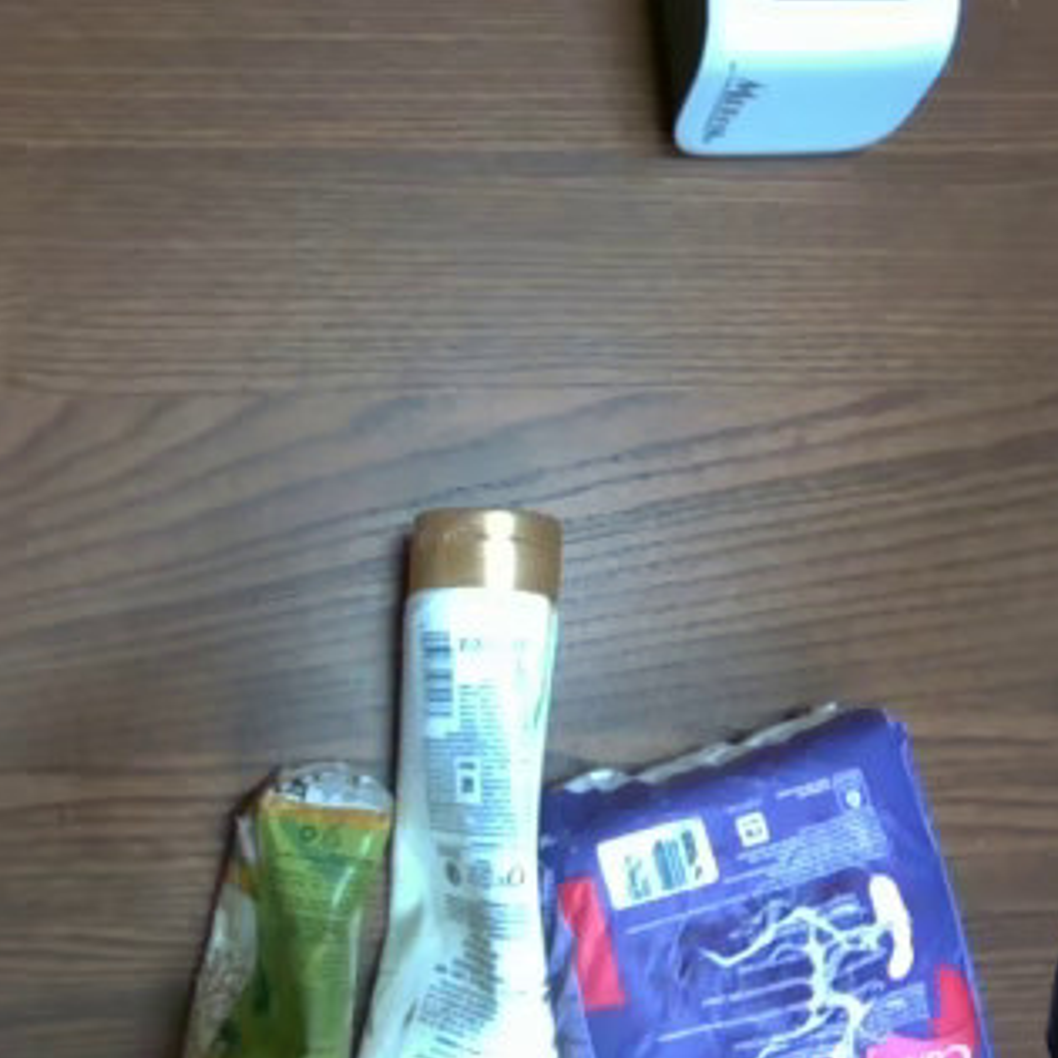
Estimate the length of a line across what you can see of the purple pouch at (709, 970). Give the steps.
Actual size ≈ 12.2 cm
Edges: (557, 1008), (955, 911)
Size in pixels = √((955 − 557)² + (1008 − 911)²) = 410 px
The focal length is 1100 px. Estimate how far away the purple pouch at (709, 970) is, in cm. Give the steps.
Distance = focal length × actual size ÷ size in pixels = 1100 × 12.2 ÷ 410 = 32.7 cm
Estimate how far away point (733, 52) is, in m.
0.357
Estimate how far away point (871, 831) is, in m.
0.324
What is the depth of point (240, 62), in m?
0.391
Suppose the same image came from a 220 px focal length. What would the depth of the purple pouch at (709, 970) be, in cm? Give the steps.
Distance = focal length × actual size ÷ size in pixels = 220 × 12.2 ÷ 410 = 6.5 cm
